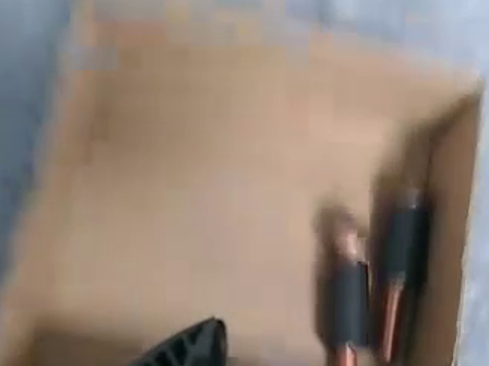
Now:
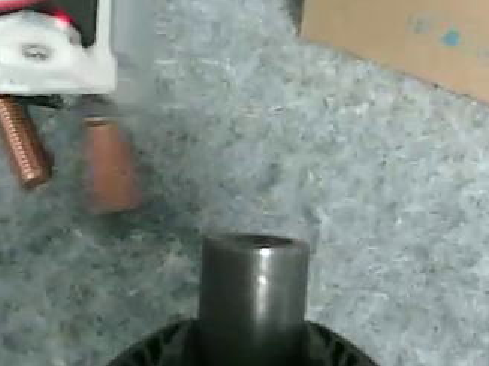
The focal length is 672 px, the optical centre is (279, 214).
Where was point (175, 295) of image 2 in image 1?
out of view
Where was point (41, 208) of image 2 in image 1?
out of view
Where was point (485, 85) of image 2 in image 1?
out of view
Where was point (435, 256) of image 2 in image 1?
out of view
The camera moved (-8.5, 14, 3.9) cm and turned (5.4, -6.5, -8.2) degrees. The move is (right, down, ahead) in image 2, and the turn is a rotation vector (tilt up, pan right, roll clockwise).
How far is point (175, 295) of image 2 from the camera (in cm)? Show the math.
Same point in image 1: out of view, so can't triangulate
Depth: about 19.1 cm
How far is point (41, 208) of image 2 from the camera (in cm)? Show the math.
Same point in image 1: out of view, so can't triangulate
Depth: about 19.8 cm
